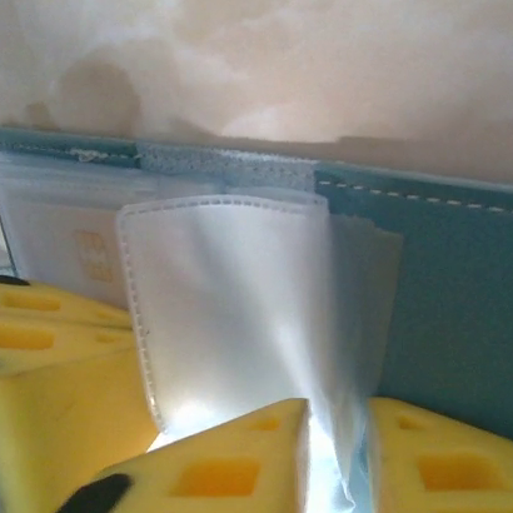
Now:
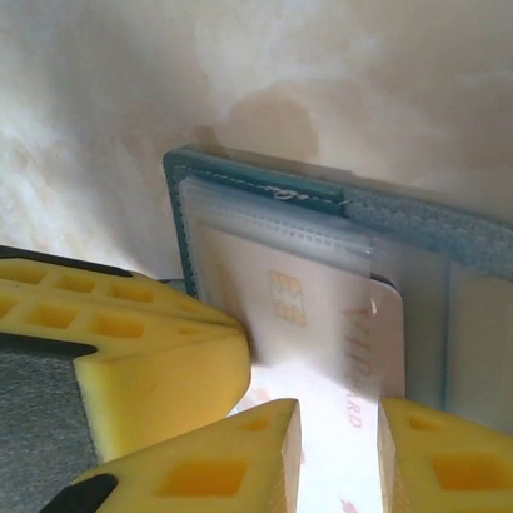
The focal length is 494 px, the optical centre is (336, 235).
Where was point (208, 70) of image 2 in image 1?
[33, 44]
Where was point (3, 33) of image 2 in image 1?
out of view
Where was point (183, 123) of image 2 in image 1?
[15, 103]
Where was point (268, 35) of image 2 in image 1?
[84, 2]
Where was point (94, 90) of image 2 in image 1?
out of view
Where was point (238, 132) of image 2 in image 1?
[68, 104]
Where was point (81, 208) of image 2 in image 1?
out of view
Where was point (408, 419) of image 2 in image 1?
on the gripper
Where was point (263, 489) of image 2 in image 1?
on the gripper
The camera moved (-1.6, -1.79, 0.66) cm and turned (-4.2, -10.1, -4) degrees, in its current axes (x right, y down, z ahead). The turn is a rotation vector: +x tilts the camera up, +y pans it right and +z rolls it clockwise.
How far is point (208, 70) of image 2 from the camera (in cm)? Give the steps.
In image 1: (33, 44)
Lens distortion: small
With the camera's turn undone = (33, 44) rotated by (4.2, 10.1, 4) degrees = (149, 2)
Parallax in y = 2 − 70 = -68 px
Pixels from centre = 2 − 235 = -233 px
Depth = (focal length × move down − pixels from centre × move ahead) ÷ parallax = (494 × (-1.79) − (-233) × 0.66) ÷ (-68) = (-884.26 − (-153.78)) ÷ (-68) = -730.48 ÷ (-68) = 10.7 cm
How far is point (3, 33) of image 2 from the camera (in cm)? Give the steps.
In image 1: out of view, so can't triangulate
Estimated depth ≈ 16.6 cm
